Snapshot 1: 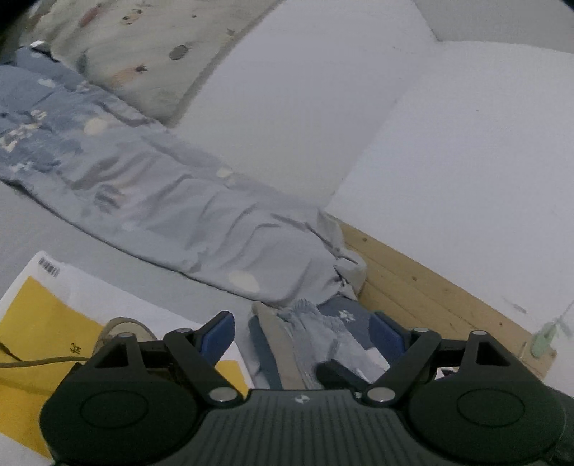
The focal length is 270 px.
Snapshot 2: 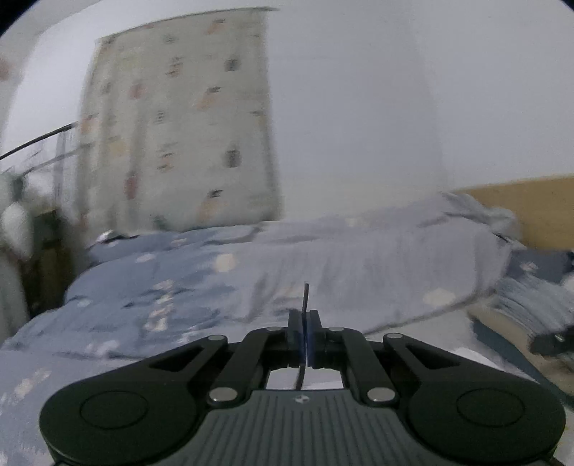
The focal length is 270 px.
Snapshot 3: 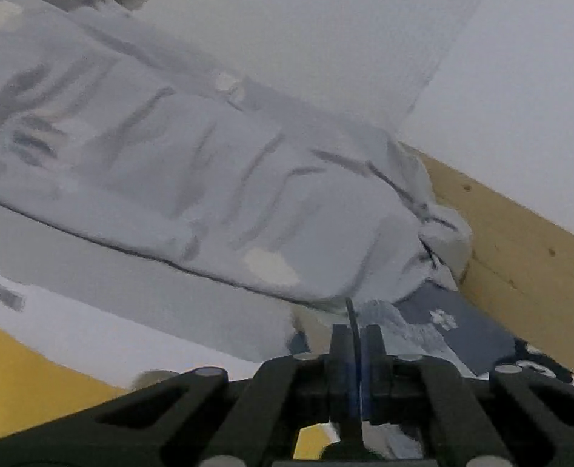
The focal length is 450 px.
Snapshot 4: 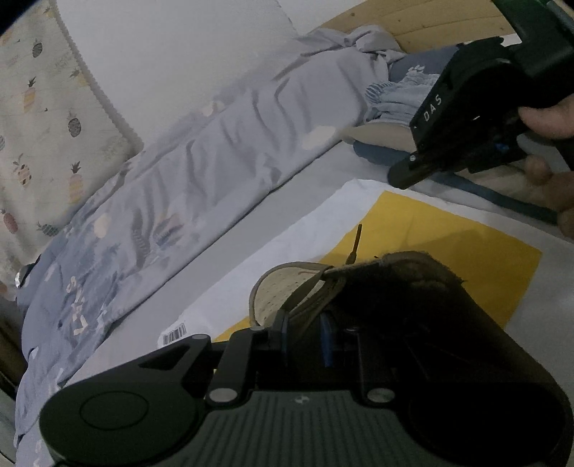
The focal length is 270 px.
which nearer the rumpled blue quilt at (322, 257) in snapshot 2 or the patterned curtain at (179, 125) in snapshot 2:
the rumpled blue quilt
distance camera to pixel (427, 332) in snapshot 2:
56 cm
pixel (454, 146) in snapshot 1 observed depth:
117 cm
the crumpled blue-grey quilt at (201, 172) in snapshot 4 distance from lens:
68 cm
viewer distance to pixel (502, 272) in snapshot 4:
16 cm
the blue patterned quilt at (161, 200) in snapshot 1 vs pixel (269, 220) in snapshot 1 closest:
the blue patterned quilt at (161, 200) in snapshot 1
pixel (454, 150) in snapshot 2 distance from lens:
131 cm
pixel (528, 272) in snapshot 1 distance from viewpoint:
74 cm
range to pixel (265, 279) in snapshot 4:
24 cm
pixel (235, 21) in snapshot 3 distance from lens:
121 cm
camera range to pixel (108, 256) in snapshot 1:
40 cm
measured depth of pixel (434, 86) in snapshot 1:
142 cm
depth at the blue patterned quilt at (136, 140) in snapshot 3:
75 cm
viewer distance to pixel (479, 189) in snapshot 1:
100 cm
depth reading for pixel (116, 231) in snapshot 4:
62 cm
